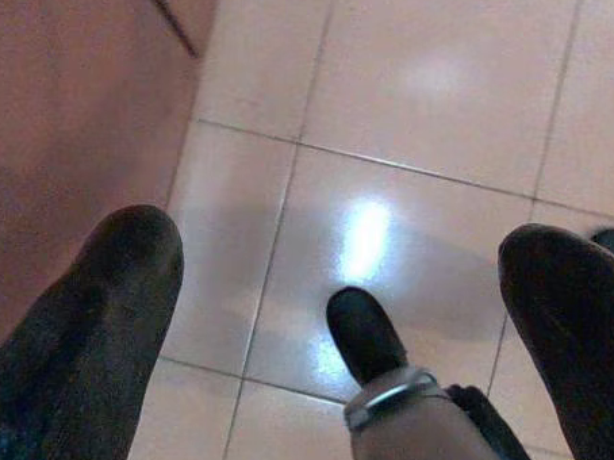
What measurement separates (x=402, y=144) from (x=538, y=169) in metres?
0.17

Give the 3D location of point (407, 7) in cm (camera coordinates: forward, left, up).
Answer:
(65.7, -12.2, 27.0)

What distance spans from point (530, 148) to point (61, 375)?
66.7 cm

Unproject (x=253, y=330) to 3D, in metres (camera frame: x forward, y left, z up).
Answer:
(0.665, 0.065, -0.123)

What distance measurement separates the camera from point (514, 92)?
650 millimetres

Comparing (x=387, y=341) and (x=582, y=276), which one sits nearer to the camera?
(x=582, y=276)

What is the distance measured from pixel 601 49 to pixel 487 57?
0.14 metres

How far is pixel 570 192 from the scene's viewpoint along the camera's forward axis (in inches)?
25.34

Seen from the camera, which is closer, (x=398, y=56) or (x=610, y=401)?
(x=610, y=401)

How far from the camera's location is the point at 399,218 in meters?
0.66

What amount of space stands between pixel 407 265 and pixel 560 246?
1.876 feet

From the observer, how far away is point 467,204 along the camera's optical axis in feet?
2.14

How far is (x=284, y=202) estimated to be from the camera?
2.183 ft

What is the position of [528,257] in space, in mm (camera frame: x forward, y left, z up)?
(94, -38, -5)

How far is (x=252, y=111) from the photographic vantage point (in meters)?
0.66

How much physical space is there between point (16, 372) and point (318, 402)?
2.069 ft

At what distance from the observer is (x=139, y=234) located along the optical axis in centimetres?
9.2

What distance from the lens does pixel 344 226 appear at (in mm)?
659

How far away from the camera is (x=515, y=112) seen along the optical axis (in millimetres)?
650

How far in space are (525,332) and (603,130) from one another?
646 mm
